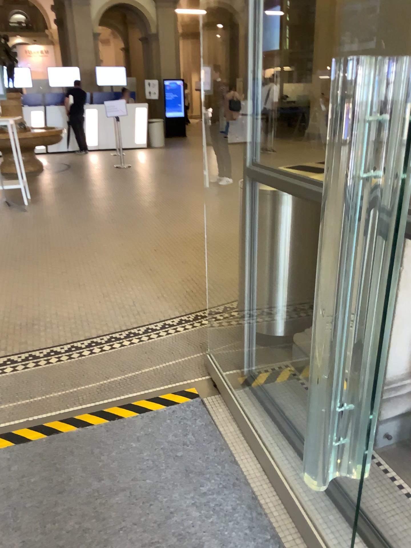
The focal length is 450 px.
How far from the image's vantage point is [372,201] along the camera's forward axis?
1081 mm

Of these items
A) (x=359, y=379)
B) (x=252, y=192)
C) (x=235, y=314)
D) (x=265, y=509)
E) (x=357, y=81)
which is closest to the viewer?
(x=357, y=81)

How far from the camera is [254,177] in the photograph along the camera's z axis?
2002 mm

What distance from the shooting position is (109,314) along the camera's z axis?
3.26m

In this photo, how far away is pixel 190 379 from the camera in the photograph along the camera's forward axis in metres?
2.52

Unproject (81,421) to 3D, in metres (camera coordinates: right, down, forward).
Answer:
(-0.61, 0.72, 2.20)

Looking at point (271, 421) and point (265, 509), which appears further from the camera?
point (271, 421)

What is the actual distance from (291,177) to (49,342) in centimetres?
194

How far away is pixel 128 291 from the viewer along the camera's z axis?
11.9 feet

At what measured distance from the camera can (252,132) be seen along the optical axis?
204cm

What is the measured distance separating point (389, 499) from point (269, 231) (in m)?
1.36

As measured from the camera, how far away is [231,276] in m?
3.87

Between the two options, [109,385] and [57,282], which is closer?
[109,385]

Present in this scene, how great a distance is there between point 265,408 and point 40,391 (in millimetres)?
1191

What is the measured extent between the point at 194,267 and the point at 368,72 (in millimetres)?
3150

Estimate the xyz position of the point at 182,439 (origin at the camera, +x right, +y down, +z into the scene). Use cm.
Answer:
(-11, 76, 207)

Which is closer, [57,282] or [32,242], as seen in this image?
[57,282]

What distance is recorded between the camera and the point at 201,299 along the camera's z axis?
3.46 meters

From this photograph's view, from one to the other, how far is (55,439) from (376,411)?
1457mm

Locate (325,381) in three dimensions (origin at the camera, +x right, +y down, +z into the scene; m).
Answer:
(0.32, 0.29, 1.22)

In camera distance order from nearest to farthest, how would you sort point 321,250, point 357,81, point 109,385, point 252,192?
point 357,81, point 321,250, point 252,192, point 109,385

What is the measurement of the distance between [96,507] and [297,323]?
1.49 m

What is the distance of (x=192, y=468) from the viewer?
1.90 metres
